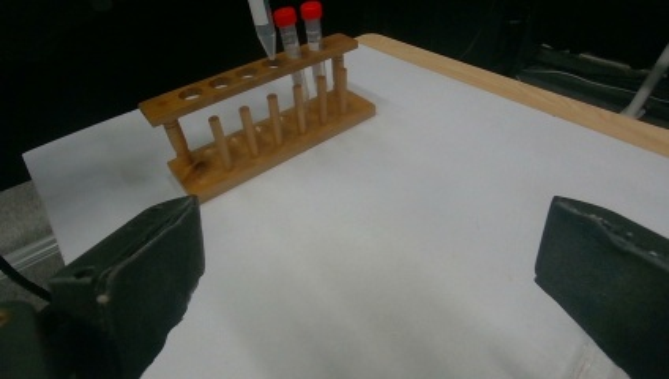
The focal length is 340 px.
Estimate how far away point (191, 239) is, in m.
0.08
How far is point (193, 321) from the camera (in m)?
0.24
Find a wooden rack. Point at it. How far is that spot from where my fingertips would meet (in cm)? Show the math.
Where the fingertips would meet: at (361, 209), depth ≈ 11.2 cm
Wooden rack: at (212, 168), depth ≈ 34.8 cm
Forward = object depth - fingertip depth = 34.8 - 11.2 = 23.6 cm
Right of the fingertips ≈ -13.3 cm
Down from the fingertips ≈ -2.8 cm
Distance = sqrt(forward^2 + right^2 + down^2) = sqrt(23.6^2 + (-13.3)^2 + (-2.8)^2) = 27.2 cm
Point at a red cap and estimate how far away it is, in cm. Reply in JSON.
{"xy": [284, 19], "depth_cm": 33.4}
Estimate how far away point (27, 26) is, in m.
0.25
